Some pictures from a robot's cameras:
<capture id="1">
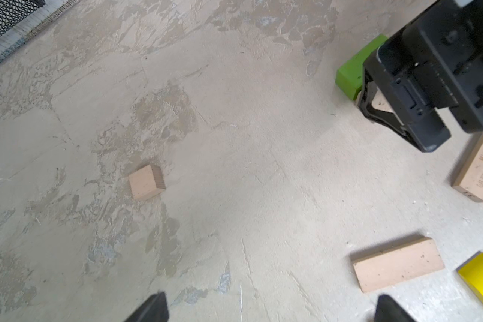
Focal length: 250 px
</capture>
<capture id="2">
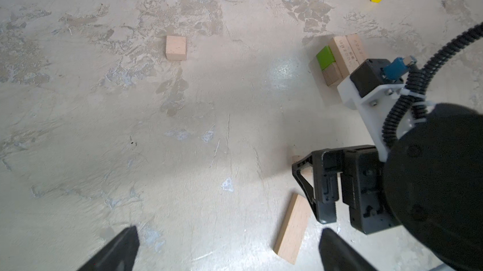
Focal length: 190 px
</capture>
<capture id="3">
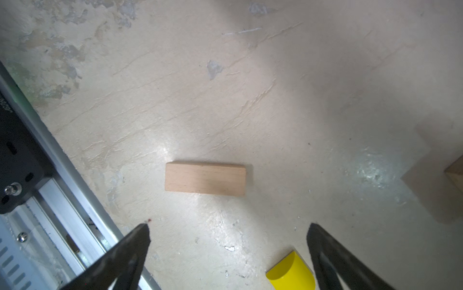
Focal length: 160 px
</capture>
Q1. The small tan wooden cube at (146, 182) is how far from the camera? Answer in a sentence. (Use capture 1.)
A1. The depth is 28.6 cm.

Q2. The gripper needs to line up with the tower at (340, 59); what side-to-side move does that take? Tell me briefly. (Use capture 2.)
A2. Should be 18.2 cm to the right.

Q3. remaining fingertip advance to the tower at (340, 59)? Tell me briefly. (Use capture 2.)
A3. 24.5 cm more.

